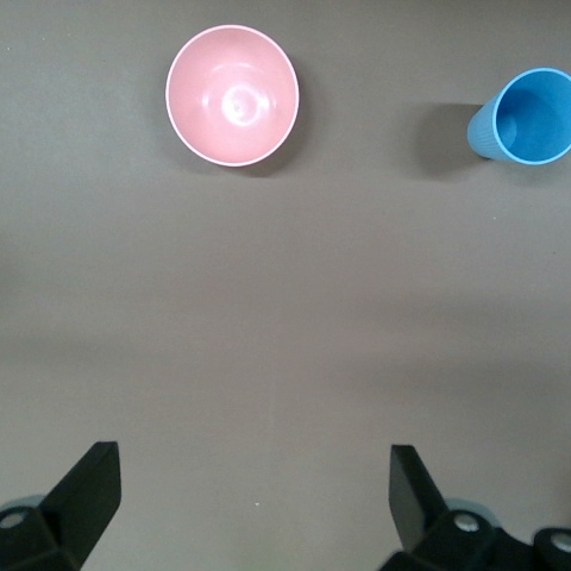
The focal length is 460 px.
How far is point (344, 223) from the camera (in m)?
0.540
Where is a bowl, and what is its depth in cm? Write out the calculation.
Location: (232, 92)
Opposite edges: (231, 25), (231, 165)
Apparent size = 165 - 25 = 140 px
True size ≈ 13.7 cm
Depth = focal length · true size / apparent size = 460 · 13.7 / 140 = 45.0 cm
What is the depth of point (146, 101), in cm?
51.8
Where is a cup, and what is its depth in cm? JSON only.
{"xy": [531, 124], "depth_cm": 48.2}
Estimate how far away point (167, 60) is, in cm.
50.9
